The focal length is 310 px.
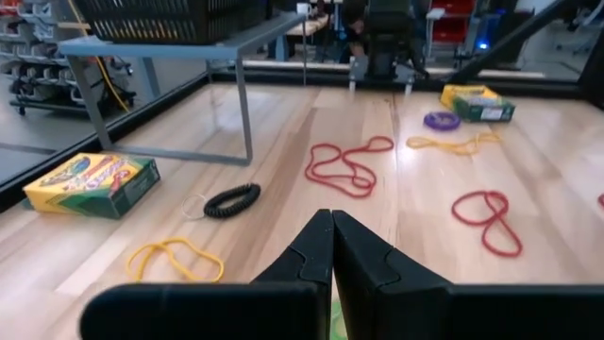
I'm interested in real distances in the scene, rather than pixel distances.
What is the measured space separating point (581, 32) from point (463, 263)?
14.243 feet

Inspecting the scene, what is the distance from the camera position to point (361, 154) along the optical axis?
0.393 m

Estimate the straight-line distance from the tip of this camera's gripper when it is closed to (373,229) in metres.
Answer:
0.177

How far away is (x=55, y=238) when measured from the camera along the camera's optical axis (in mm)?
272

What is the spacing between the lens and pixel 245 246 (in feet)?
0.858

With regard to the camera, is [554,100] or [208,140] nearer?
[208,140]

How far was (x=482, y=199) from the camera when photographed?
30.9 cm

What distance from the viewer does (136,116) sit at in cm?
47.0

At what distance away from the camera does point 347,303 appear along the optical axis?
82 millimetres

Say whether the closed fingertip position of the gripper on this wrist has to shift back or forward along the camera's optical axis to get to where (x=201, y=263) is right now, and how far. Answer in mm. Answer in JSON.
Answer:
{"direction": "forward", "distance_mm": 137}

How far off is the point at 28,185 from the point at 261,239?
23.9 centimetres

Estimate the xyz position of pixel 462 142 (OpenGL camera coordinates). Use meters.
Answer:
(0.216, 0.042, -0.415)

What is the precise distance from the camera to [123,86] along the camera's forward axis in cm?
270.9

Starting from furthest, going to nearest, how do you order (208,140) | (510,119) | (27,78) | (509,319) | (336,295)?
1. (27,78)
2. (510,119)
3. (208,140)
4. (336,295)
5. (509,319)

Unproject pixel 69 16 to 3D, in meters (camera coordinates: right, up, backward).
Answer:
(-1.590, 1.059, -2.049)

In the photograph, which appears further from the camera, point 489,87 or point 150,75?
point 150,75

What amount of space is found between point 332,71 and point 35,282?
1.904ft

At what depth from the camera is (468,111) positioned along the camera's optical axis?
18.20 inches

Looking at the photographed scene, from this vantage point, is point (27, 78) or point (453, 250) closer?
point (453, 250)

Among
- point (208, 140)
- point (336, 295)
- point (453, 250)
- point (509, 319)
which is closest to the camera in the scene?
point (509, 319)

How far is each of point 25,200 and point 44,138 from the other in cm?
258.2

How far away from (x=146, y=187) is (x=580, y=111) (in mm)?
656

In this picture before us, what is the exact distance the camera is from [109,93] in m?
2.465

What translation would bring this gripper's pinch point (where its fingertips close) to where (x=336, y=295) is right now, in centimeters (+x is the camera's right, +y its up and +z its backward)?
(1.3, -6.8, -10.8)

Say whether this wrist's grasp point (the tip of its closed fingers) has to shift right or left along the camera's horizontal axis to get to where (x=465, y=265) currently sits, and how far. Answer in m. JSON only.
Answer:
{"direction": "right", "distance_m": 0.117}

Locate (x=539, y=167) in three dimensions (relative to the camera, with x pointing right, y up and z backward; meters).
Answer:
(0.279, 0.007, -0.359)

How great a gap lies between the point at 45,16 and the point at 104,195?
8.606 ft
